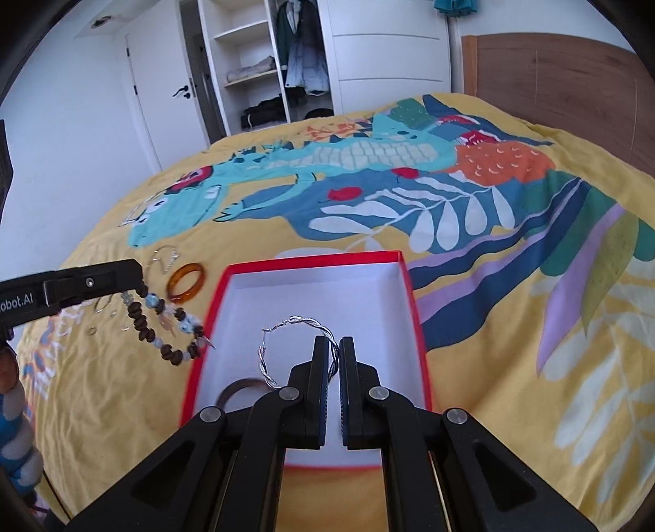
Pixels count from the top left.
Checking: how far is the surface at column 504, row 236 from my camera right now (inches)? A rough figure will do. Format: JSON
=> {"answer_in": 12}
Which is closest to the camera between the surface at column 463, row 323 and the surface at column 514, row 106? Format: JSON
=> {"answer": "surface at column 463, row 323"}
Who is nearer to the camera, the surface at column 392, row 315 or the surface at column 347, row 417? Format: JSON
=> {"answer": "surface at column 347, row 417"}
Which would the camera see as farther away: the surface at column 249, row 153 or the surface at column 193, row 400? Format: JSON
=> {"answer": "surface at column 249, row 153"}
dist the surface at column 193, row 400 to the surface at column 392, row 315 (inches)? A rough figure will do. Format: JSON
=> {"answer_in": 8}
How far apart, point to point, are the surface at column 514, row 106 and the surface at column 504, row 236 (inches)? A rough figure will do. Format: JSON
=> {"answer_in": 35}
